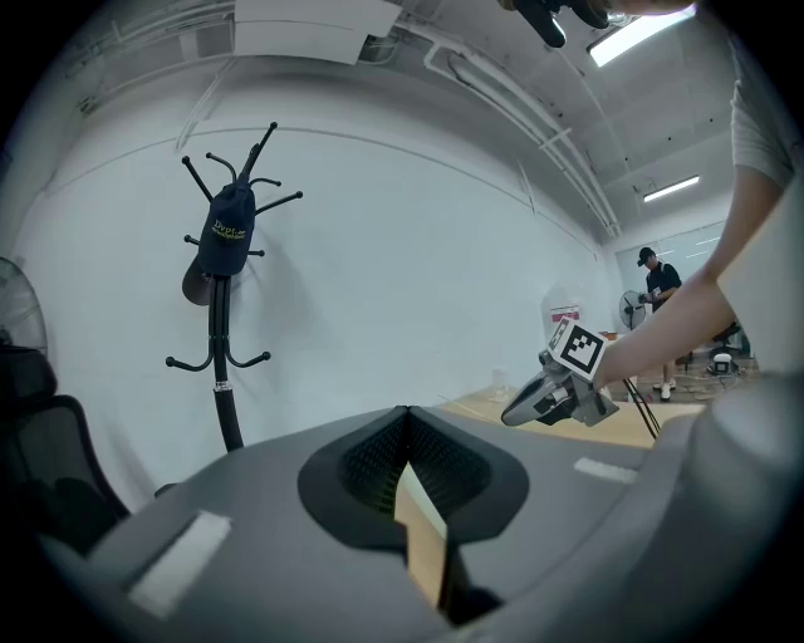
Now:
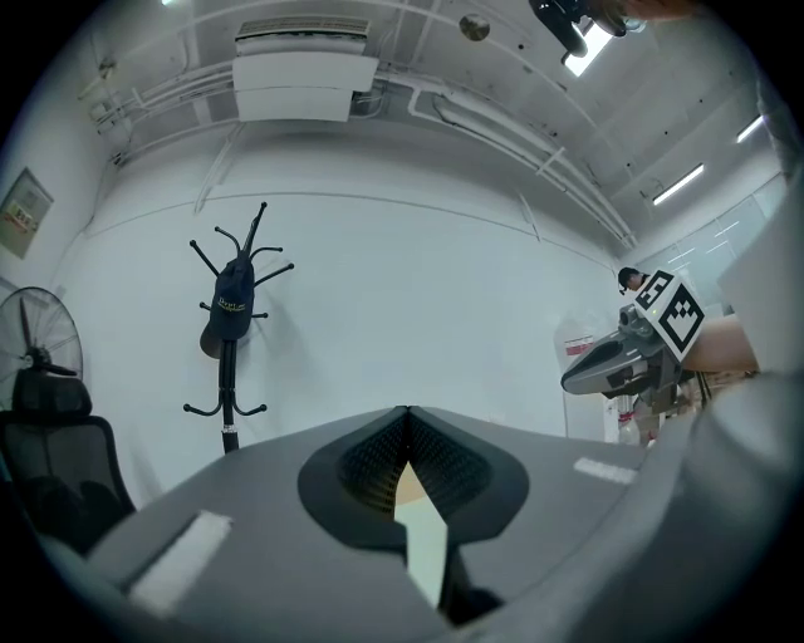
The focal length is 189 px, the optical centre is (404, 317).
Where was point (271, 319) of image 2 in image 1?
[267, 259]
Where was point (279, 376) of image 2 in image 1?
[276, 323]
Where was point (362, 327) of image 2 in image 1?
[368, 272]
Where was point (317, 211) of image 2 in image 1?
[318, 149]
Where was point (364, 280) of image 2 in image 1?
[370, 224]
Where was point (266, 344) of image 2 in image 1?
[261, 289]
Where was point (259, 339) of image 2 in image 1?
[252, 283]
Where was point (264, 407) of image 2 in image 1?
[267, 355]
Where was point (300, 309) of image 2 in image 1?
[300, 250]
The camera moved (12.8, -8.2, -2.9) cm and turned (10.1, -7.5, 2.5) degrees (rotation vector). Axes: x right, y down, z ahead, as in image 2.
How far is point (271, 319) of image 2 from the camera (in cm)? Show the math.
Same point in image 1: (267, 259)
Lens distortion: too large to triangulate
Depth by eye ~ 68.5 cm
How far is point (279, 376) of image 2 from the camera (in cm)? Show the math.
Same point in image 1: (276, 323)
Lens distortion: too large to triangulate
Depth by eye ~ 63.4 cm
